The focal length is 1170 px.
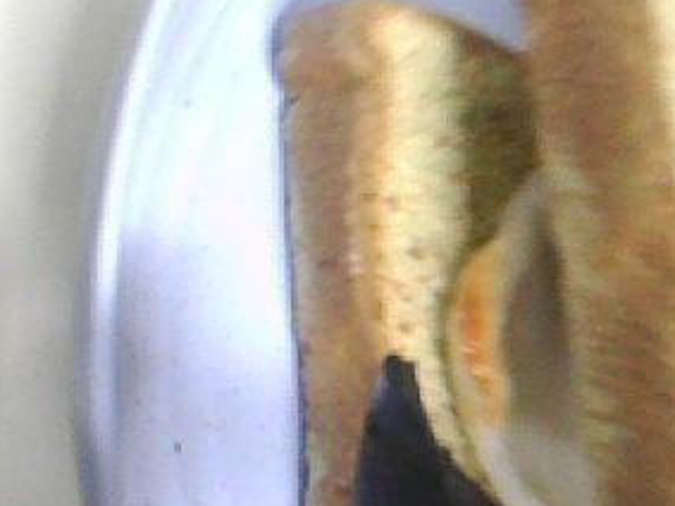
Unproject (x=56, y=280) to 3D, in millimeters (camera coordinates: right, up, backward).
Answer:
(-43, -4, -176)

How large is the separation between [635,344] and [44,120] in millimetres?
92

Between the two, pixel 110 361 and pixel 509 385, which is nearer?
pixel 110 361

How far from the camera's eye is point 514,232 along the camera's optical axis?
0.191m

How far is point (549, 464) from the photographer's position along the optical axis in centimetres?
18.5

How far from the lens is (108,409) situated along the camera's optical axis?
14.1 cm

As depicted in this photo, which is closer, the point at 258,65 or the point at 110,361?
the point at 110,361

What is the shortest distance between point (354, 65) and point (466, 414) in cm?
5.7

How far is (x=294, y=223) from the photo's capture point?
0.615 ft

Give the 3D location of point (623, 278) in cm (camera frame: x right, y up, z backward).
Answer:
(4.0, -0.3, -17.0)

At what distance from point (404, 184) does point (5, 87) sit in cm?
6.3

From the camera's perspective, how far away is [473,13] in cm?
22.8

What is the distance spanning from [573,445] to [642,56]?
0.191ft

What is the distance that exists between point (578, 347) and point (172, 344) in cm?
5.9

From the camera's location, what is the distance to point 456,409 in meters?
0.186

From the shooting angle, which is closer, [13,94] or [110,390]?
[110,390]

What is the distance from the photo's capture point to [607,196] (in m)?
0.173

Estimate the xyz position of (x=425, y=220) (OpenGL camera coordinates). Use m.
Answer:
(0.014, 0.005, -0.188)

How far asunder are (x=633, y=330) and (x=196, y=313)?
6.3 centimetres

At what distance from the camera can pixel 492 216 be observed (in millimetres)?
197

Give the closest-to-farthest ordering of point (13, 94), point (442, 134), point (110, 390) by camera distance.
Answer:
point (110, 390)
point (13, 94)
point (442, 134)

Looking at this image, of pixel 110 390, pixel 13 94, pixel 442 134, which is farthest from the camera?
pixel 442 134

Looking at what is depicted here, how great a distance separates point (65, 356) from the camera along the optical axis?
17.7 cm
